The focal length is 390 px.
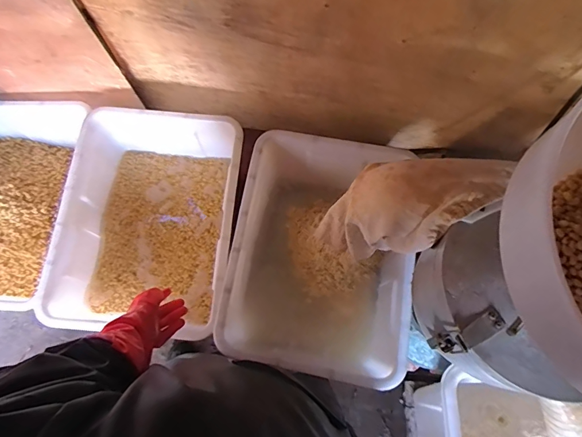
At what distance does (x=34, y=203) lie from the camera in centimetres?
111.1

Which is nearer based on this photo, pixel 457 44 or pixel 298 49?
pixel 457 44

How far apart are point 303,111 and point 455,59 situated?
0.462m

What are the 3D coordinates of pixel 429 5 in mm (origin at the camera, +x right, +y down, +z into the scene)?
(239, -368, 679)

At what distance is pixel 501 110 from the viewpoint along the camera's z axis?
3.036 ft

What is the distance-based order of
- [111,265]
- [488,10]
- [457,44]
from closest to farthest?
[488,10]
[457,44]
[111,265]

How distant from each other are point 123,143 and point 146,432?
101.8 cm

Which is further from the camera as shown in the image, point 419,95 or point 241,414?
point 419,95

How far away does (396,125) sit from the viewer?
45.20 inches

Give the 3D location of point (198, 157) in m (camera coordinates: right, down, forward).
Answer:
(-0.285, -0.187, 1.212)

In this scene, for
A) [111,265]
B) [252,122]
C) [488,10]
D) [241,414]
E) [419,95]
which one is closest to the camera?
[241,414]

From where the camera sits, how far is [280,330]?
1069 millimetres

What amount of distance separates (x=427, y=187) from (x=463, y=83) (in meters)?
0.390

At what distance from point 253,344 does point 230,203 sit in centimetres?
38.7

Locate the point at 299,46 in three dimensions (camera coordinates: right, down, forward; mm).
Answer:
(19, -373, 851)

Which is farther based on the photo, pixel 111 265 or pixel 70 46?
pixel 111 265

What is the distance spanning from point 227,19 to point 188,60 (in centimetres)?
22.8

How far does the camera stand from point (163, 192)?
3.859 feet

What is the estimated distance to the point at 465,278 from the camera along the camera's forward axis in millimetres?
580

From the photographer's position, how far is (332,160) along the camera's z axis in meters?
1.088

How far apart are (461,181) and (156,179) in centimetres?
89.3

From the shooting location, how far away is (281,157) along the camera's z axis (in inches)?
42.34

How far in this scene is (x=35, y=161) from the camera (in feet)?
3.967
